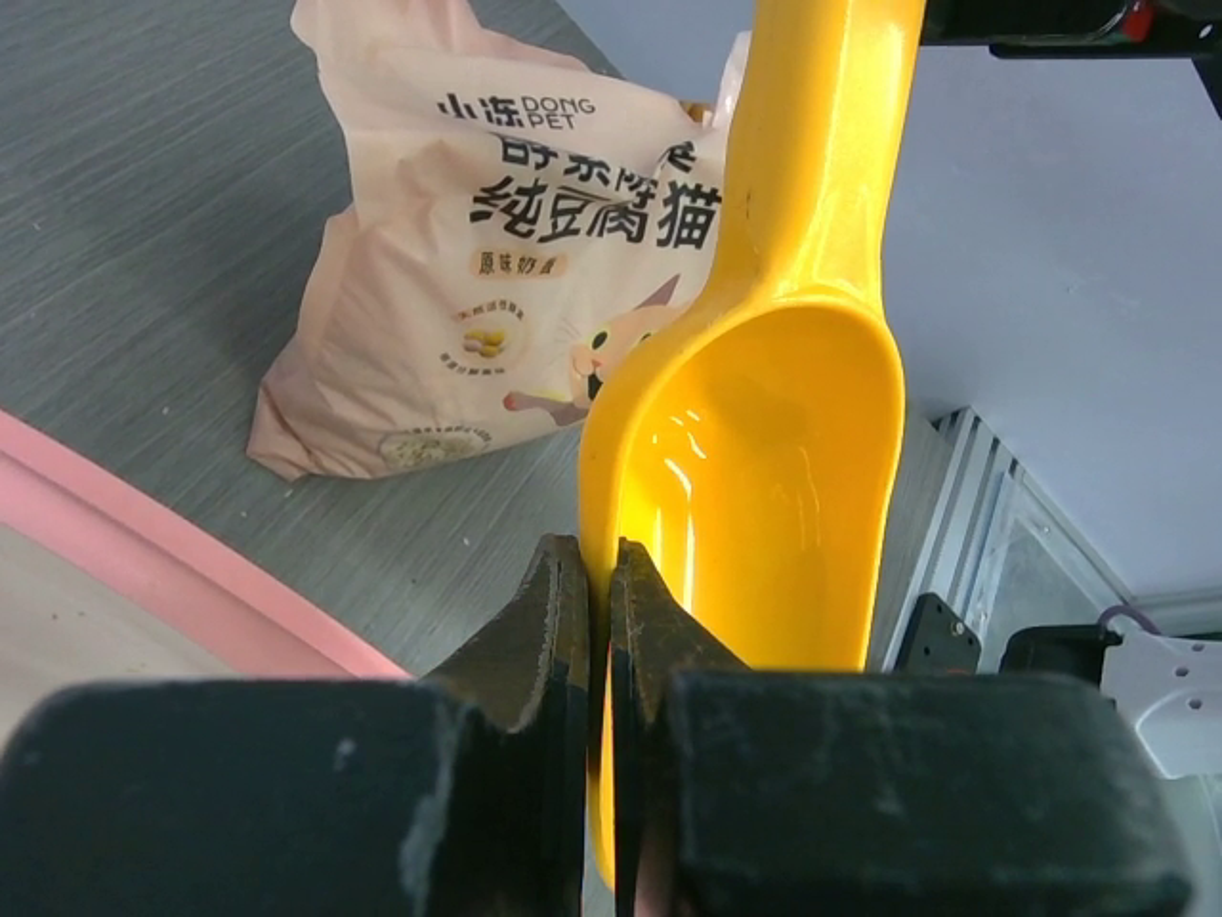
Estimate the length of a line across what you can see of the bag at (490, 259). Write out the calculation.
Physical size ~ 18.4 cm
Endpoints: (471, 454), (513, 40)
Apparent size = sqrt((513 - 471)**2 + (454 - 40)**2) = 416 px
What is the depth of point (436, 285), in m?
0.258
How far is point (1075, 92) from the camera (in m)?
0.491
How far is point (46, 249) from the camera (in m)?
0.330
